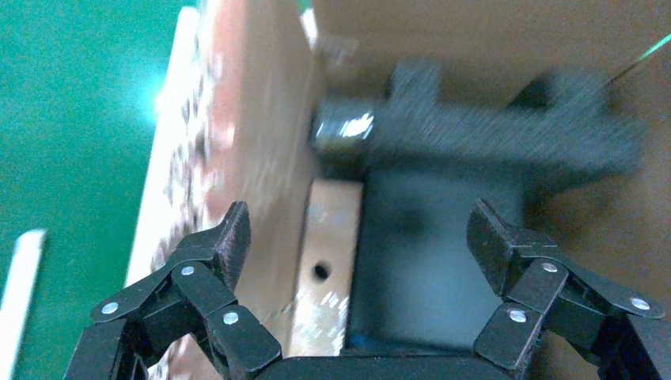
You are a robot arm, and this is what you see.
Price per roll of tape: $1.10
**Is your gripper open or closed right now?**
It is open

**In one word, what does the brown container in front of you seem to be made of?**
Cardboard

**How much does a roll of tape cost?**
$1.10

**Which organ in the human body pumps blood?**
The heart

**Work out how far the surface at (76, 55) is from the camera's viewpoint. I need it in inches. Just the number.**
14.2

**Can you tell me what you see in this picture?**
My black gripper is above an open brown box on a green surface, with some blurry dark objects and a pale strip with a dark hole inside the box.

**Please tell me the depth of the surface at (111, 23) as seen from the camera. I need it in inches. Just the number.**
14.2

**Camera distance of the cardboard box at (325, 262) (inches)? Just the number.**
12.7

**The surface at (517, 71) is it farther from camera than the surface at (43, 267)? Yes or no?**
No

